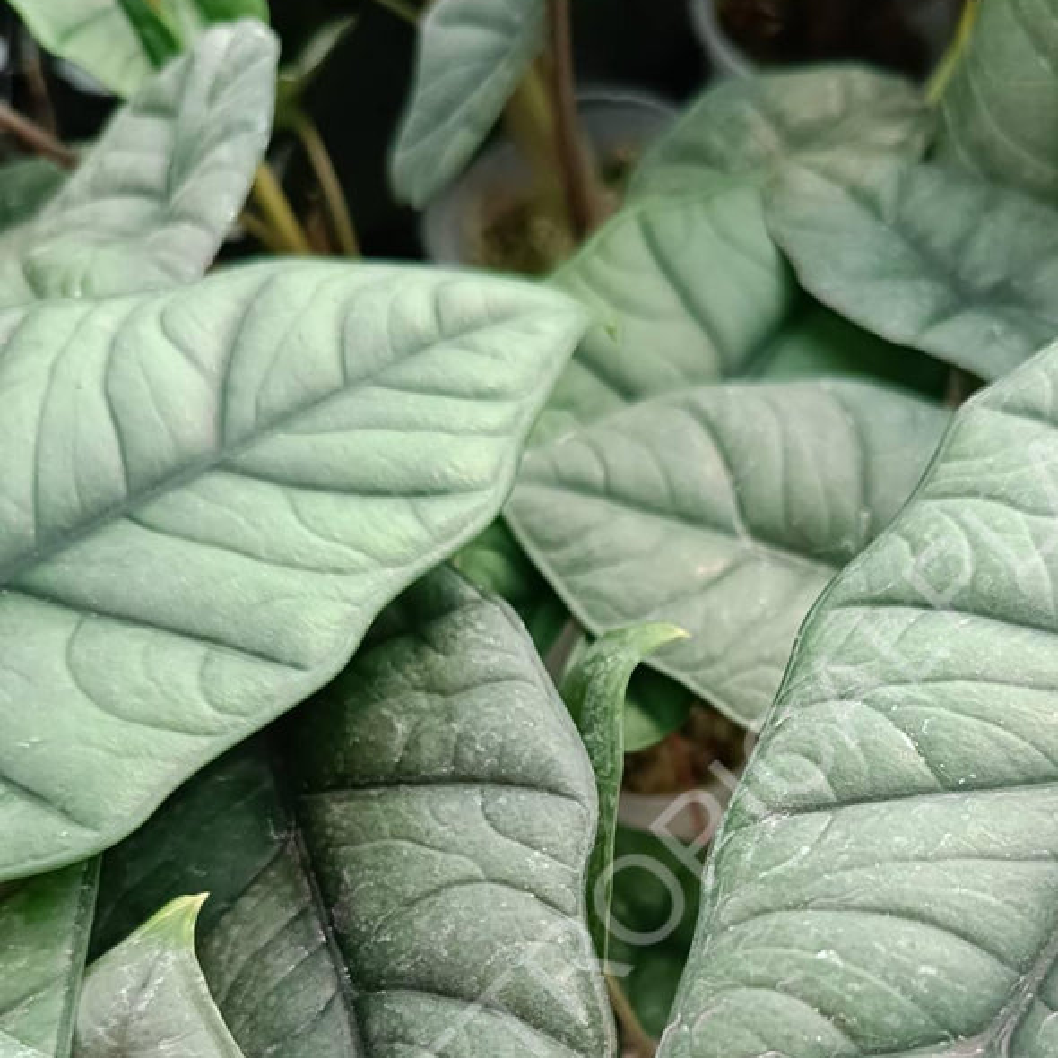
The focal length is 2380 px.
Let me know the depth of the surface at column 956, row 854. Give it in centimeters. 40.1cm.
Is the white plastic pot seen at column 515, row 169 more distant from the camera than 150cm? No.
From the camera's viewpoint, is the leaf midrib seen at column 1006, row 1017 closer in than the plant stem seen at column 325, row 182? Yes.
How far is the surface at column 565, row 558 from where the picture was taken (centimeters)? 49.7cm.
